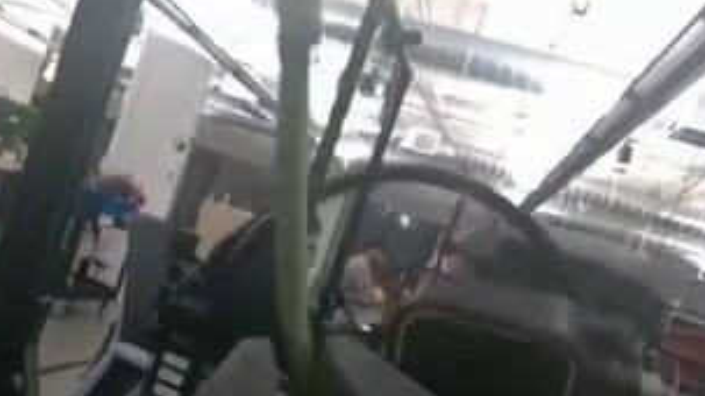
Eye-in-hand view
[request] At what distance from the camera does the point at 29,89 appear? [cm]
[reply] 477.3
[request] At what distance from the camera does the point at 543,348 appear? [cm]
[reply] 19.3
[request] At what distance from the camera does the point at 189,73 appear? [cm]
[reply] 458.6
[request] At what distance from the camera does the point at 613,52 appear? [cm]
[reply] 449.7
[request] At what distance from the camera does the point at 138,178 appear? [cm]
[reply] 439.9
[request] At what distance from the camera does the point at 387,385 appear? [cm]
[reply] 8.9
